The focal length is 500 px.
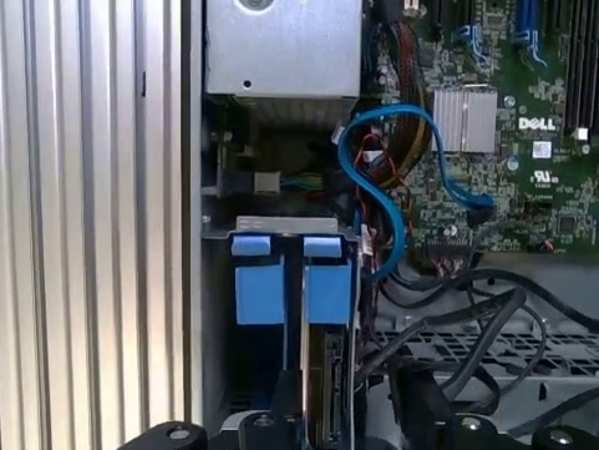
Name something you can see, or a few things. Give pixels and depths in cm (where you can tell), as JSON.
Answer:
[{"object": "blue fitting", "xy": [255, 293], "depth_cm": 21.8}, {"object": "looping blue cable", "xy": [374, 190]}, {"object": "motherboard", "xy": [564, 170], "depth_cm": 35.0}, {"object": "disk", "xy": [328, 387], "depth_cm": 22.8}, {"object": "power-supply box", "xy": [284, 13], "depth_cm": 19.9}, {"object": "slatted tabletop", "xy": [42, 181], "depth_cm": 36.2}]

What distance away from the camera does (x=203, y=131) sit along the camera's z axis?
0.705 ft

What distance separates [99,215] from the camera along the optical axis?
36.5 cm

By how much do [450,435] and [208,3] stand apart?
176 millimetres

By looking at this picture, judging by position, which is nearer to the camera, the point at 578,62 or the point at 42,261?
the point at 578,62

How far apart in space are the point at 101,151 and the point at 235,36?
20.3cm

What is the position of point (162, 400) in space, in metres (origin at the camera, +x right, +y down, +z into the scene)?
(-0.105, 0.135, 0.376)

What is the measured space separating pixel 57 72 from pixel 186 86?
0.210 metres

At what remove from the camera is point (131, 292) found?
1.215ft

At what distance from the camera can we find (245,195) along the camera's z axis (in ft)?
0.782

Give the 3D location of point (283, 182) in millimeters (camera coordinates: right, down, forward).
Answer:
(-9, -23, 277)

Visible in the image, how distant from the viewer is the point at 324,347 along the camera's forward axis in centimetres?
22.6

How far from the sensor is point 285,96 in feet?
0.664

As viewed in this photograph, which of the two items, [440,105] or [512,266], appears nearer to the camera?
[440,105]

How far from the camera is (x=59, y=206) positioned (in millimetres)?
364

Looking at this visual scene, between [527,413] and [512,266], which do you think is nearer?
[527,413]

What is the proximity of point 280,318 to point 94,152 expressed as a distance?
0.725 ft

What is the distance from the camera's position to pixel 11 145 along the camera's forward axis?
360 mm
